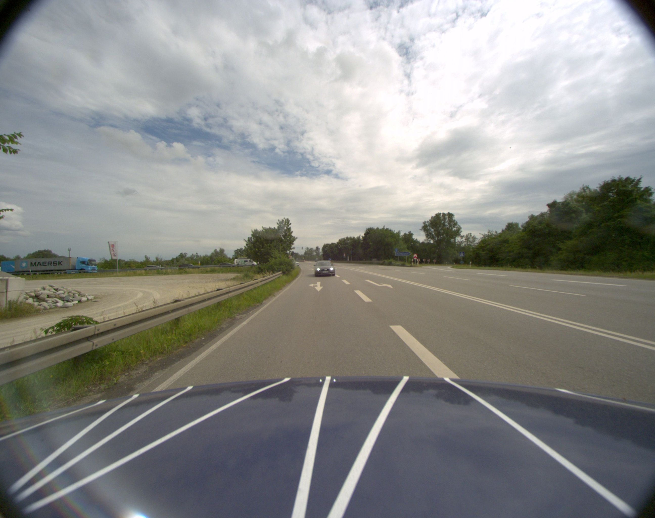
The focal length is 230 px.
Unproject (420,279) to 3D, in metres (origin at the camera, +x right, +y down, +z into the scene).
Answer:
(6.26, 1.22, 15.73)

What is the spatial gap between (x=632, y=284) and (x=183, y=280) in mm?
45243

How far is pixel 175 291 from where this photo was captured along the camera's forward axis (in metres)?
25.3

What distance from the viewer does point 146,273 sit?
53.2 meters

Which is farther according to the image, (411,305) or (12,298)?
(12,298)

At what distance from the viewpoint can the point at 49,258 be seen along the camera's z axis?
54.1 m

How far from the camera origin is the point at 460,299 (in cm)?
825

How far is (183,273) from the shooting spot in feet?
182

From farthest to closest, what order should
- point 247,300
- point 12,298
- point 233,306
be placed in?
1. point 12,298
2. point 247,300
3. point 233,306

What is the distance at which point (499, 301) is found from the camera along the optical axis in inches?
302

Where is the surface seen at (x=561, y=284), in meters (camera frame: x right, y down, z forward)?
(11.19, 1.09, 11.09)

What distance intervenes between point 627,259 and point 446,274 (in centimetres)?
1601

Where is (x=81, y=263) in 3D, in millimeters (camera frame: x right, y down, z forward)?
(-58828, 414, 54668)

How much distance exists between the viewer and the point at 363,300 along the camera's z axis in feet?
29.2

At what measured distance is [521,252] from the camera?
32.4m

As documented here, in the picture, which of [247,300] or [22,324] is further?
[22,324]

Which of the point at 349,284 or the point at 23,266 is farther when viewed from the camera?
the point at 23,266

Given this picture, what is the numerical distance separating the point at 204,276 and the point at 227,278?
30.0 feet

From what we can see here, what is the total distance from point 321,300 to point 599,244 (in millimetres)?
29571

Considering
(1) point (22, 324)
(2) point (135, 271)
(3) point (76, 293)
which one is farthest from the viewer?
(2) point (135, 271)

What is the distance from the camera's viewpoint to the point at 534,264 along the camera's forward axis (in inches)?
1232

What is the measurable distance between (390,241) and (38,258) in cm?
8101

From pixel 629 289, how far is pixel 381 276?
12570 mm
